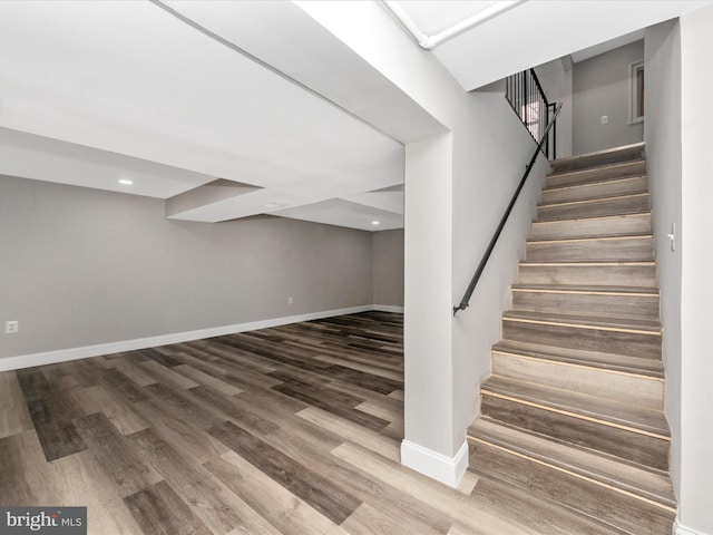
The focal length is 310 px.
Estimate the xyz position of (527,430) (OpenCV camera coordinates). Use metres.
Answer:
(1.04, 0.99, 1.86)

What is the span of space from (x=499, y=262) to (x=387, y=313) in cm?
537

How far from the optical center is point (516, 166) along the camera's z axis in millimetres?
2797

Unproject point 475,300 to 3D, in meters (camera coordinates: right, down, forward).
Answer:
(0.77, 0.21, 1.99)

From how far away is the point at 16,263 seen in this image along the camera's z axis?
354 cm

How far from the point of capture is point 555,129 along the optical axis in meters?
5.39

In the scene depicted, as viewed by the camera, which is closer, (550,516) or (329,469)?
(550,516)

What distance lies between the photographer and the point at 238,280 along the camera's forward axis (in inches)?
221

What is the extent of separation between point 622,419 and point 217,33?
2.53 meters

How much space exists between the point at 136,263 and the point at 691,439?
18.3 feet

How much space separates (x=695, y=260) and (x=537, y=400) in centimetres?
107

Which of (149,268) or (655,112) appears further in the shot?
(149,268)

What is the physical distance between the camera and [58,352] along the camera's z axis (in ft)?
12.6

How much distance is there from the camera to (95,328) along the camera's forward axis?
4121 mm

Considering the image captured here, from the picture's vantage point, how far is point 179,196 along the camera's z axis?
14.3ft

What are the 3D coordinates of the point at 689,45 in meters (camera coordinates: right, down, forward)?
(1.37, -0.91, 1.26)

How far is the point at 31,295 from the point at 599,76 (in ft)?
29.1

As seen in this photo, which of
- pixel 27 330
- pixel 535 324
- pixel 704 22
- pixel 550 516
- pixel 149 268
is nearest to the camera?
pixel 704 22

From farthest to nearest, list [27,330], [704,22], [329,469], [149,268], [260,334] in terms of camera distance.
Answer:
[260,334]
[149,268]
[27,330]
[329,469]
[704,22]

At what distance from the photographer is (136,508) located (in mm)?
1562

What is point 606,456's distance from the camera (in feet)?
5.36

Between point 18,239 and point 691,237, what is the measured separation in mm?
5749

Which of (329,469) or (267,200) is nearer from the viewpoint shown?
(329,469)
